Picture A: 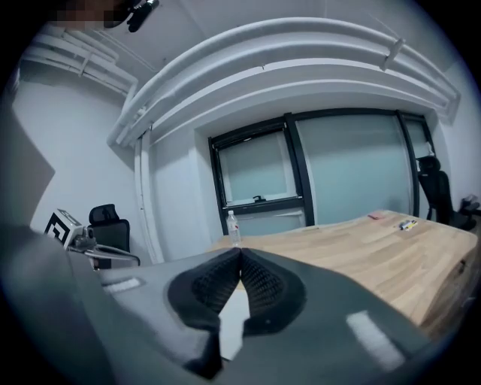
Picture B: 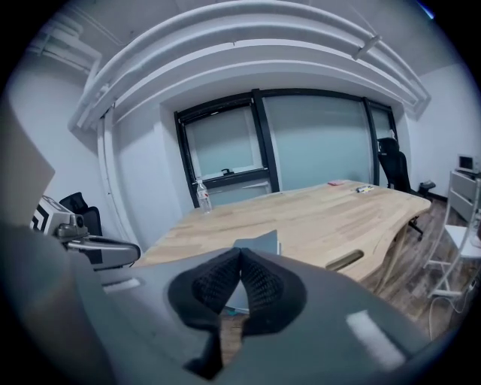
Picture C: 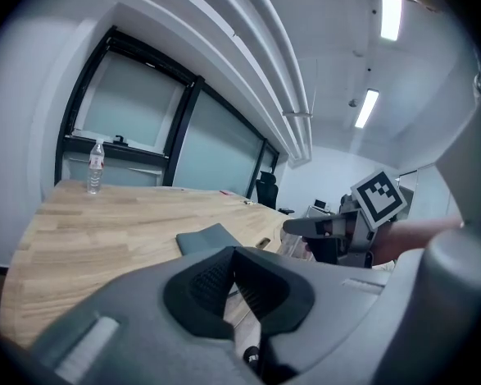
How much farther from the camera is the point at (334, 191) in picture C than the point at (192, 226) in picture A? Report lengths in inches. 86.3 inches
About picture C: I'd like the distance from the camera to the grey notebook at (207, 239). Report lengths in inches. 13.9 inches
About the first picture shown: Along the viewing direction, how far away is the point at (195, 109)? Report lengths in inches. 40.0 inches
